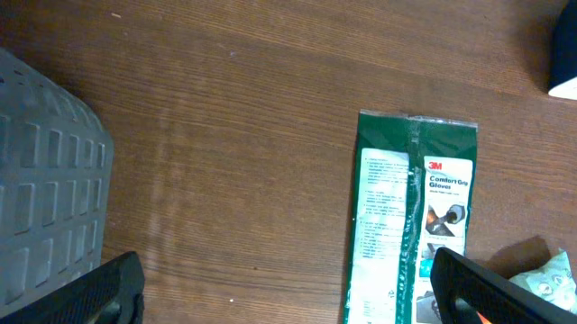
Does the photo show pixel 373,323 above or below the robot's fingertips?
Below.
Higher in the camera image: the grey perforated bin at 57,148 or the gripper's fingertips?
The grey perforated bin at 57,148.
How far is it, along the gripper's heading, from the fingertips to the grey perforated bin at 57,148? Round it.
0.11 meters.
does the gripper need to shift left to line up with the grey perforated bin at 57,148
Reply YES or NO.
YES.
